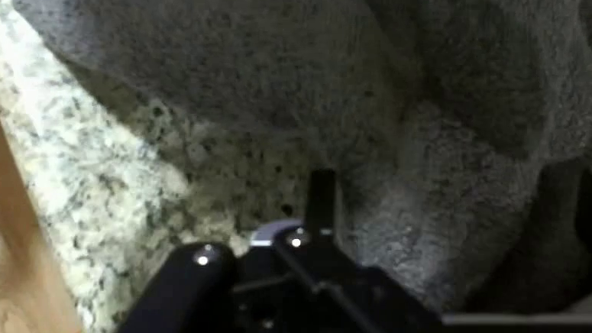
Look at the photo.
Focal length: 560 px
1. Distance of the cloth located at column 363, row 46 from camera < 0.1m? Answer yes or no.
No.
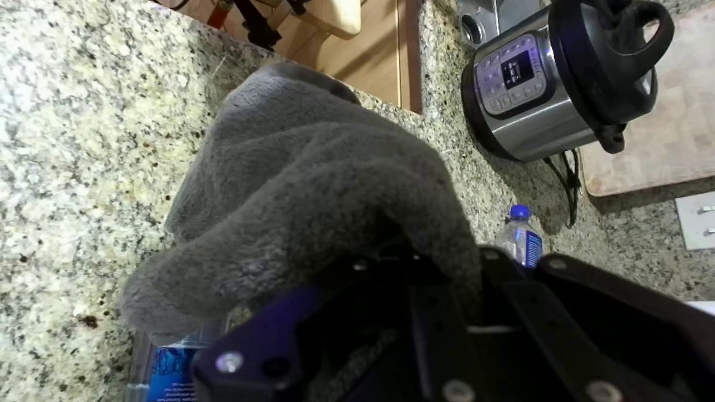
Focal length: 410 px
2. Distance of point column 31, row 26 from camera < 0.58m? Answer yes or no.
Yes.
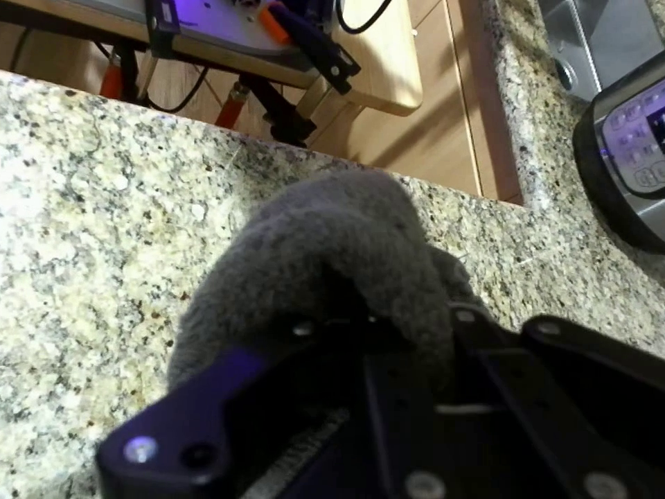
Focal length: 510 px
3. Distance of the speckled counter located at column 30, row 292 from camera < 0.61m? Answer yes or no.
Yes.
